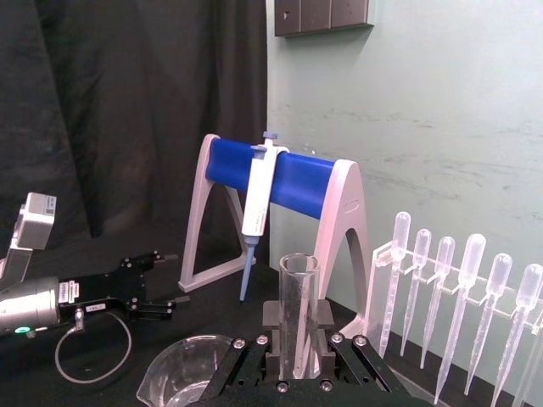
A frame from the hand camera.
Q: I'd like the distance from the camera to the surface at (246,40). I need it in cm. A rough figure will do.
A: Estimated at 83 cm.
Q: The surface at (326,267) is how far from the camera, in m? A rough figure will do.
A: 0.38 m from the camera.
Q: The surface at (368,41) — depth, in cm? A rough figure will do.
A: About 71 cm.
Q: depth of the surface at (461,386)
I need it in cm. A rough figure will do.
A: The camera is 41 cm from the surface at (461,386).
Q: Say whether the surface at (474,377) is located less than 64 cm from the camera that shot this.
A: yes
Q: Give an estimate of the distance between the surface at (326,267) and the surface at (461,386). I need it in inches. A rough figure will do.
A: Around 9 in.
